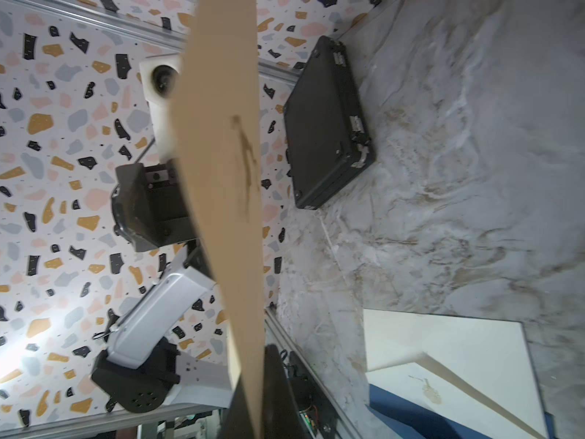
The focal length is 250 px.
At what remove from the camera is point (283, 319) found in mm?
740

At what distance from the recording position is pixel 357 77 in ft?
1.69

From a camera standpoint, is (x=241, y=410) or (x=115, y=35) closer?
(x=241, y=410)

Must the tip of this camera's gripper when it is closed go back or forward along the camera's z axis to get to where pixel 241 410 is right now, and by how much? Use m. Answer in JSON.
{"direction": "back", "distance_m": 0.032}

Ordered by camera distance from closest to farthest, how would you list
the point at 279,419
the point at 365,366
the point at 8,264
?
the point at 279,419 < the point at 365,366 < the point at 8,264

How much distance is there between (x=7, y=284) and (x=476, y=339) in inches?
38.26

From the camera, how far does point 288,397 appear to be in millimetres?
68

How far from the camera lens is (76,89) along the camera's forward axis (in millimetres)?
557

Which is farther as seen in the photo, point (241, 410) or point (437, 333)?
point (437, 333)

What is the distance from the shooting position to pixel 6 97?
0.50 meters

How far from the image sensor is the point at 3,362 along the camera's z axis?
565 mm

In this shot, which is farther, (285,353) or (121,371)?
(285,353)

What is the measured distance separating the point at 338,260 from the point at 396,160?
0.702 feet

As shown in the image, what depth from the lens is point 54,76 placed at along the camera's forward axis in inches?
21.01

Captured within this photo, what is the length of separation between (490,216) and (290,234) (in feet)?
1.62

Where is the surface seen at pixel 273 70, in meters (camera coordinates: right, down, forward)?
(-0.062, -0.424, 0.743)

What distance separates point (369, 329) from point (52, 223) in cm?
79.2

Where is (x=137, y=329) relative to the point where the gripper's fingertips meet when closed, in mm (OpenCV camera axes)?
(-202, 90, 219)

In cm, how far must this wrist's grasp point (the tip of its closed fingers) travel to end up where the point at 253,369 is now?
2.8

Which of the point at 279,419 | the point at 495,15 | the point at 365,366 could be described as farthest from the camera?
the point at 365,366

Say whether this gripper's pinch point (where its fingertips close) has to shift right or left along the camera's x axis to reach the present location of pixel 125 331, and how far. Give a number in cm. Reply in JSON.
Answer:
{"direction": "left", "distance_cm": 21.8}

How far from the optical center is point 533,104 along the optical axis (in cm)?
27.7

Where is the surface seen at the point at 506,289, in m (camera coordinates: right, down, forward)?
(0.221, 0.068, 0.286)

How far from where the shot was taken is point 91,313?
2.109ft

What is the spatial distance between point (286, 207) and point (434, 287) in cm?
55.5

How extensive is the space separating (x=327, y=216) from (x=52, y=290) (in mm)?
749

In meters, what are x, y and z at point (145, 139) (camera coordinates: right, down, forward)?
(-0.413, -0.208, 0.643)
